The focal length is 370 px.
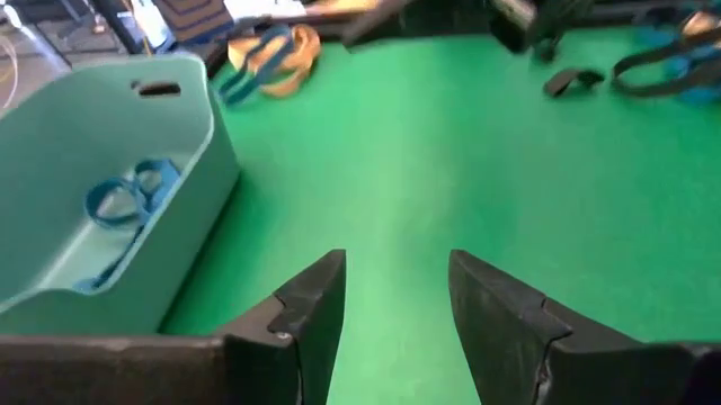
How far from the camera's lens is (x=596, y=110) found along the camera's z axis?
1.181 ft

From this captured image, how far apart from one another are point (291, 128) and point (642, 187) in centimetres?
35.0

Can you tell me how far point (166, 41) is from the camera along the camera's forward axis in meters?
2.736

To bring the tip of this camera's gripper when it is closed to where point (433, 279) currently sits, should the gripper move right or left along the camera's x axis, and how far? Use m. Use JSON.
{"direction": "right", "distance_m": 0.043}

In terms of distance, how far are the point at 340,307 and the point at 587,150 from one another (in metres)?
0.326

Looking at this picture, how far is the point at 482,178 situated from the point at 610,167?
0.107m

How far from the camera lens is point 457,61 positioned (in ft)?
1.510

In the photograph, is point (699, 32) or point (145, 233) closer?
point (145, 233)

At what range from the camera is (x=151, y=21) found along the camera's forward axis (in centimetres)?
273.7

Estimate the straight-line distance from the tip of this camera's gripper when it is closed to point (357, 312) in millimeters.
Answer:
172

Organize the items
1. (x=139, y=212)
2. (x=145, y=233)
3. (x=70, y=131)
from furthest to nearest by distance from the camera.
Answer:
(x=70, y=131) > (x=139, y=212) > (x=145, y=233)

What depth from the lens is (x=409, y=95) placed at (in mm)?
433

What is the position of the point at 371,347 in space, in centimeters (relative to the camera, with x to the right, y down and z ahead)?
(0.5, 9.7, 25.2)

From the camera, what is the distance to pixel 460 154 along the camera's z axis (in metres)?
0.355

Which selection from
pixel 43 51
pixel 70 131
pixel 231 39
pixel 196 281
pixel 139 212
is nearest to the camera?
pixel 196 281

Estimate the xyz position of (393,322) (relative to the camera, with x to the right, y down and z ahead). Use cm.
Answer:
(2.2, 8.3, 26.0)

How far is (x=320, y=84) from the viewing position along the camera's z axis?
480mm

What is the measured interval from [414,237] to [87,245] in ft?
1.046

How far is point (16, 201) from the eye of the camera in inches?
12.84

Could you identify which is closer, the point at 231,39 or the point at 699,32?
the point at 699,32

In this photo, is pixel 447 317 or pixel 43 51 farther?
pixel 43 51

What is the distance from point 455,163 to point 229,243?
225 millimetres

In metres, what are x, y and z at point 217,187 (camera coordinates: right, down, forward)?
(-0.136, -0.018, 0.340)

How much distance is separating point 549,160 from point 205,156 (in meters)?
0.305

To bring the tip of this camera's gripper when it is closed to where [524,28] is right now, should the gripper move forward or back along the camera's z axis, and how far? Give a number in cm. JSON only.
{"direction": "forward", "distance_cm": 10.9}

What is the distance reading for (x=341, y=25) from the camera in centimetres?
56.5

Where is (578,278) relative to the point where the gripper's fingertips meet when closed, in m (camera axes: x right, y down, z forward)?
(0.142, 0.032, 0.147)
